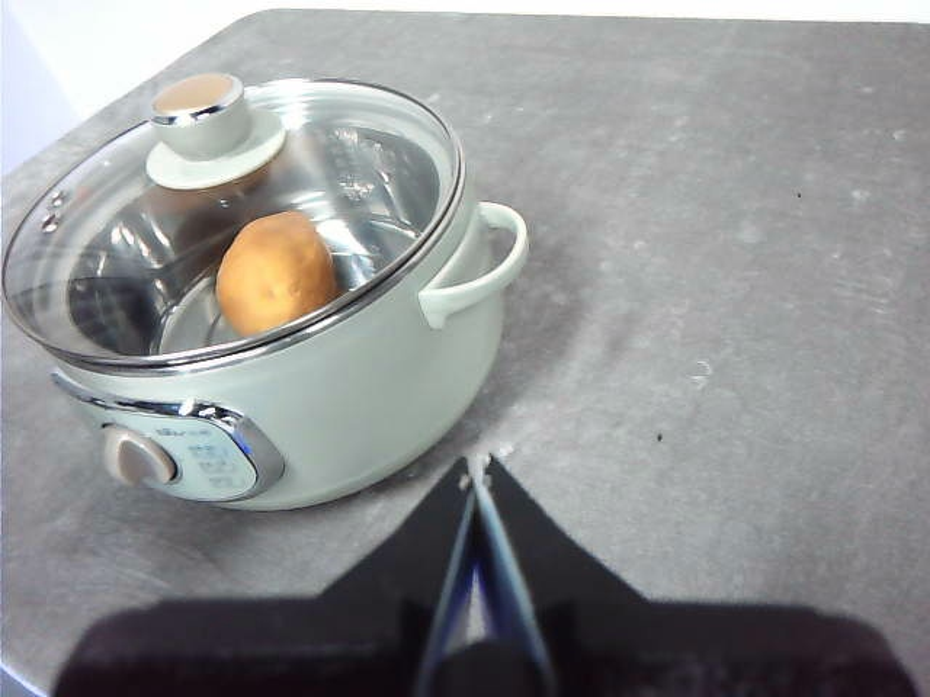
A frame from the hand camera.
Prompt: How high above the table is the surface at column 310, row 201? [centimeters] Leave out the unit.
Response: 8.2

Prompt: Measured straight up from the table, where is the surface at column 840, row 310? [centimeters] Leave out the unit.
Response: 0.0

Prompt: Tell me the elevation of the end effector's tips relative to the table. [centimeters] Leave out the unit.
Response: 20.4

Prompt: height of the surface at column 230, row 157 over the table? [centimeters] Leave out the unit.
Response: 17.1

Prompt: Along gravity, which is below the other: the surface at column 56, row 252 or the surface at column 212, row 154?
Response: surface at column 56, row 252

